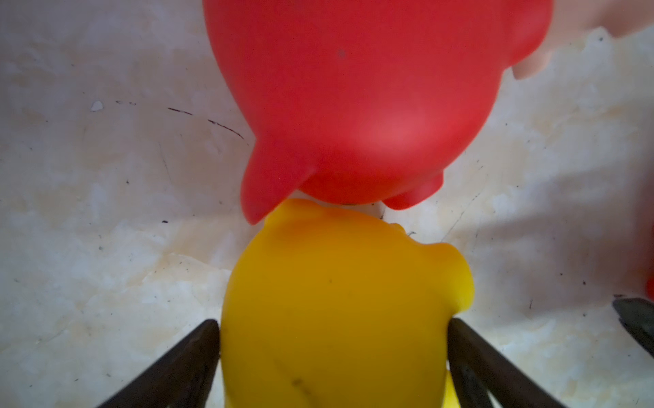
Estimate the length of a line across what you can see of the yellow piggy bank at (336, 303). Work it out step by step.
Real span: about 9.3 cm
Edges: (224, 303), (471, 303)
Apparent span = 471 - 224 = 247 px
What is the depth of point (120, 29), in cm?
13.3
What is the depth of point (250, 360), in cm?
7.3
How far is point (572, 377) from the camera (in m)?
0.20
